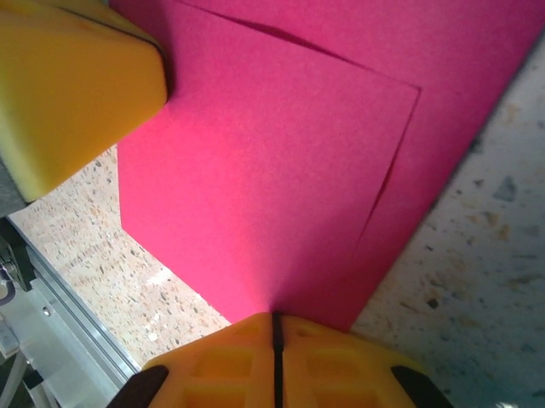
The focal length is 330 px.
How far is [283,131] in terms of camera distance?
6.8 cm

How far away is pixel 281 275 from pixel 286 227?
15 mm

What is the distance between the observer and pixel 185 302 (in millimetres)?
130

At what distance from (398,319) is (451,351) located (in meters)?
0.01

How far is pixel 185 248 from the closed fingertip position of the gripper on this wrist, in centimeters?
4.3

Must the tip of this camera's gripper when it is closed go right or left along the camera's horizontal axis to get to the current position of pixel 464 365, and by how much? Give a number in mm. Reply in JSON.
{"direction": "right", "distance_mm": 36}

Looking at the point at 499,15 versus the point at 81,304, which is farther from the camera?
the point at 81,304

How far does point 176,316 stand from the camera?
0.461ft

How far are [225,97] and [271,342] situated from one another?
5.5cm

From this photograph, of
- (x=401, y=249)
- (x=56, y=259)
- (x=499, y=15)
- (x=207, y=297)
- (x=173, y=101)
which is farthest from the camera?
(x=56, y=259)

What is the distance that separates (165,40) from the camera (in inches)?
3.13

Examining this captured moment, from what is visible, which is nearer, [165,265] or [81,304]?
[165,265]

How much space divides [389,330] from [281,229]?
0.03 meters

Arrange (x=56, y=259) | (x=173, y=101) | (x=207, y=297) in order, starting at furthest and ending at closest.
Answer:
(x=56, y=259) → (x=207, y=297) → (x=173, y=101)

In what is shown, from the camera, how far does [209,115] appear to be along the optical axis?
0.08 m

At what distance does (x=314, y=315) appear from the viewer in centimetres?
8.5

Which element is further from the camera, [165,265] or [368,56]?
[165,265]

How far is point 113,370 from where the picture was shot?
24.5 cm

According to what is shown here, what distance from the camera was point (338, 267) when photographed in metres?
0.07

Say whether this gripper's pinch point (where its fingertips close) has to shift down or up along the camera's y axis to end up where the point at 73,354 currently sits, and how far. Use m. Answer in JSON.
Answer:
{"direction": "down", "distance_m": 0.102}

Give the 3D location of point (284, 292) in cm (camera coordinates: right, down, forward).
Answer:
(0.3, 2.3, 8.8)

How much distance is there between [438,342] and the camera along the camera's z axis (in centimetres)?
6.6

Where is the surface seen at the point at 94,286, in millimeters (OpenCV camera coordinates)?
(-109, 48, 200)

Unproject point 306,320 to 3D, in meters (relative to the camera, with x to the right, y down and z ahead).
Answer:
(0.008, 0.028, 0.084)

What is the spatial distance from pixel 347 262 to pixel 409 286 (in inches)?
0.51

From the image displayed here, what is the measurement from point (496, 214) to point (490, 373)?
0.107ft

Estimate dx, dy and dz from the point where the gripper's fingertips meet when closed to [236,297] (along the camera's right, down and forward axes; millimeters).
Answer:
(-13, -6, 11)
